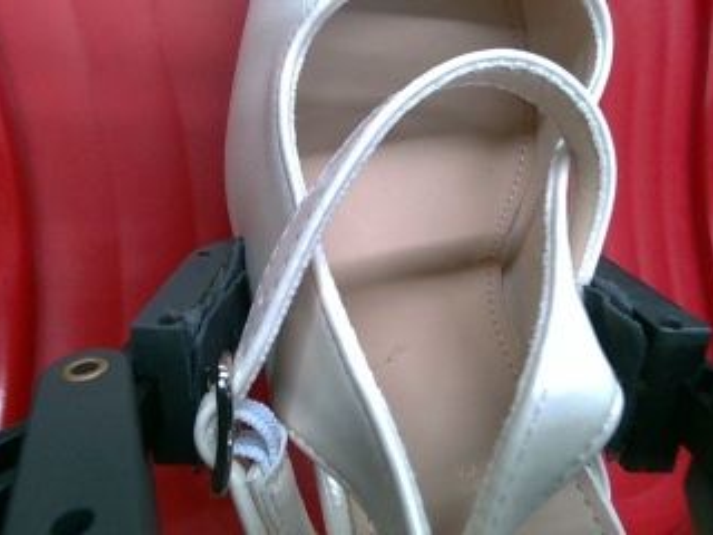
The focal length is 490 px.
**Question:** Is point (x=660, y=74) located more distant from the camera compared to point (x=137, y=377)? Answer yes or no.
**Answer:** yes

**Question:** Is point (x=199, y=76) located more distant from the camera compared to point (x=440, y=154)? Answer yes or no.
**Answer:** yes

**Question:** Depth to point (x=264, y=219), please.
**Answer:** ~0.084 m

